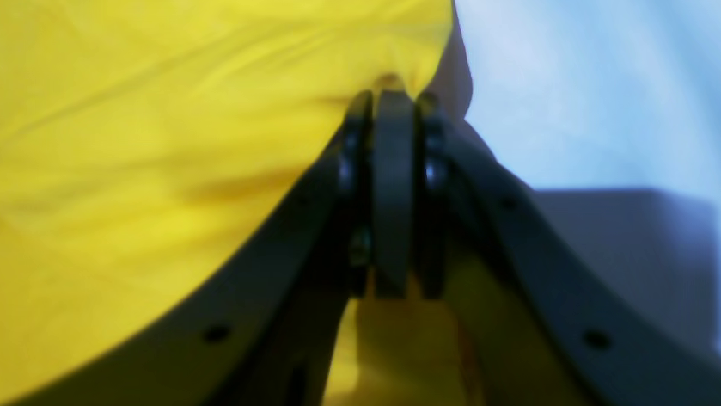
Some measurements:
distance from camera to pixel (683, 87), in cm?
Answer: Looks like 13.1 cm.
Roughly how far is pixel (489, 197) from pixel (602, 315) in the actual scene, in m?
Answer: About 0.029 m, straight-line.
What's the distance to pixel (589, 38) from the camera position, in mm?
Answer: That's 138 mm.
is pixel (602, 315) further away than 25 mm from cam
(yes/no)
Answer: Yes.
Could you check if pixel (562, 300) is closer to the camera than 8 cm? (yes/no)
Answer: Yes.
